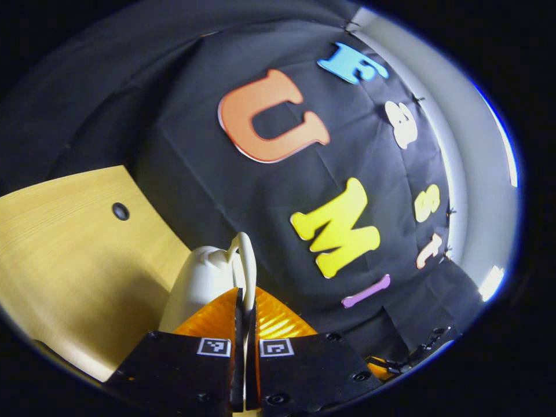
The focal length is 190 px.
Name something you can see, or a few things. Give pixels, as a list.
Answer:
- lid [202, 284]
- bench [66, 249]

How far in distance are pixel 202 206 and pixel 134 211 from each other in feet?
0.656

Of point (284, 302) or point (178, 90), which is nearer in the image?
point (178, 90)

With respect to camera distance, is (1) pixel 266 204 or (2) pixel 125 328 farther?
(1) pixel 266 204

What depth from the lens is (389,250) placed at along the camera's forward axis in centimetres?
73.3

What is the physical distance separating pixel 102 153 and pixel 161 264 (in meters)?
0.457

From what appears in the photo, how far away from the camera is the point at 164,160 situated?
0.438m

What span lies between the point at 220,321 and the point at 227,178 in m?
0.465

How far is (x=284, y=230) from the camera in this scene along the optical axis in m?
0.585

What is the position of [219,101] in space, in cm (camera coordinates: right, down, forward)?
(-15.2, -35.1, 43.0)

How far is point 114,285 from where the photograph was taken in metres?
0.194

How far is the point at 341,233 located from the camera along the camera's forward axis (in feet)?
2.084

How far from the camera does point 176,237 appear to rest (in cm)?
50.9

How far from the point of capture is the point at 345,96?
517 millimetres

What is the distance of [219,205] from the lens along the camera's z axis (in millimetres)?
516

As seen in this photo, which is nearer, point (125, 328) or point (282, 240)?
point (125, 328)

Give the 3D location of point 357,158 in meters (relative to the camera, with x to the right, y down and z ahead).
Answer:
(0.280, -0.194, 0.580)

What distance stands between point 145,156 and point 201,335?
0.552 m
